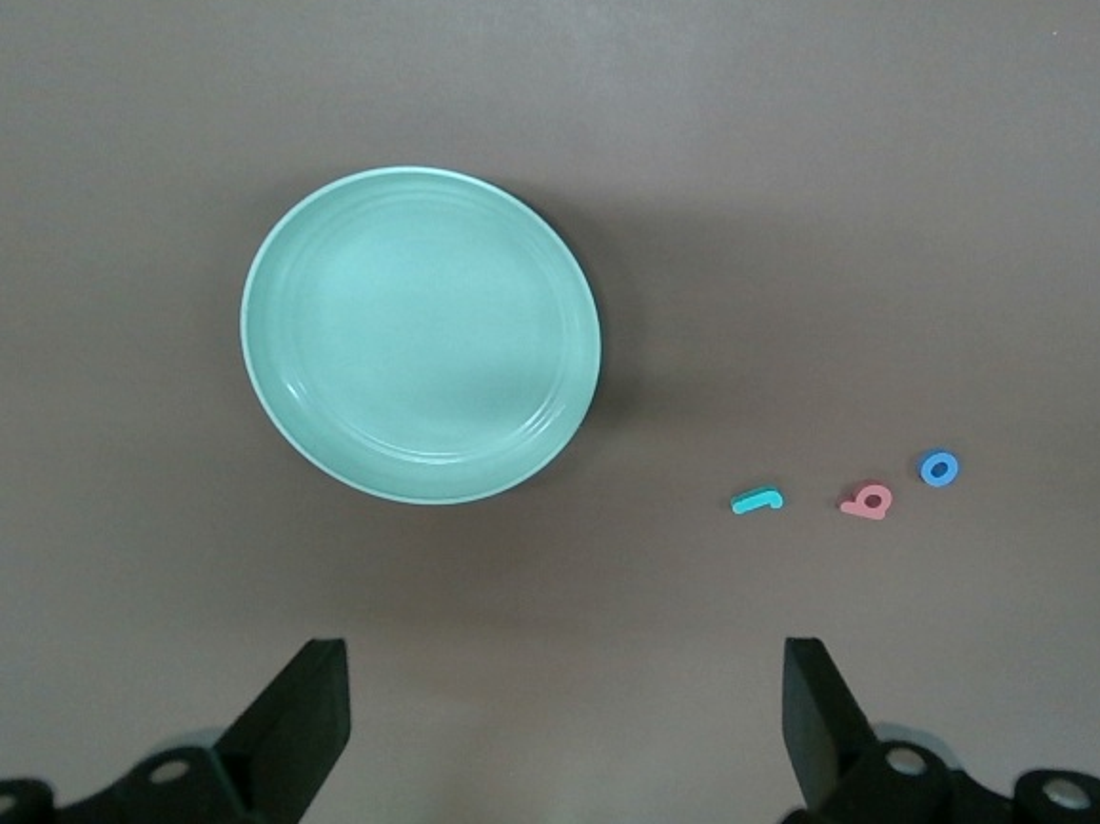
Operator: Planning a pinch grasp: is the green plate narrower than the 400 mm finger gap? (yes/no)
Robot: Yes.
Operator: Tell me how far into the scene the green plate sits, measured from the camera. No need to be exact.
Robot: Roughly 429 mm.
